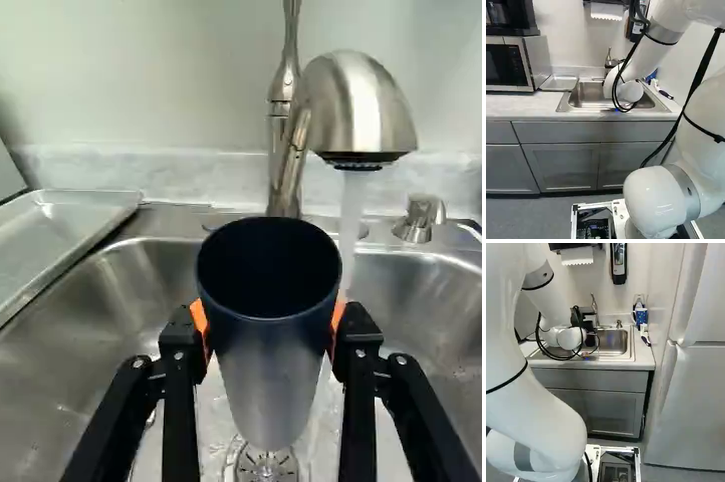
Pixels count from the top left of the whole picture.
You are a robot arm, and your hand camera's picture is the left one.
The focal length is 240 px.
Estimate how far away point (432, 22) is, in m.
0.302
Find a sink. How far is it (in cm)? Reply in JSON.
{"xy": [469, 335], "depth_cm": 31.7}
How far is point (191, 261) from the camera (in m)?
0.378
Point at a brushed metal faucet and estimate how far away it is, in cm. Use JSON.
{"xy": [359, 106], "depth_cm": 11.2}
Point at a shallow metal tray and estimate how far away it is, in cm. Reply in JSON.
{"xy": [32, 255], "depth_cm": 32.7}
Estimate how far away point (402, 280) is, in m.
0.346
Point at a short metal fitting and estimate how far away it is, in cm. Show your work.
Position in the image: (421, 219)
Edges: (410, 242), (433, 196)
Span in the image = sqrt((433 - 410)^2 + (242 - 196)^2) = 51 px
Real span: about 6.9 cm
Distance from the camera = focal length * real span / span in the image = 240 * 6.9 / 51 = 32.5 cm
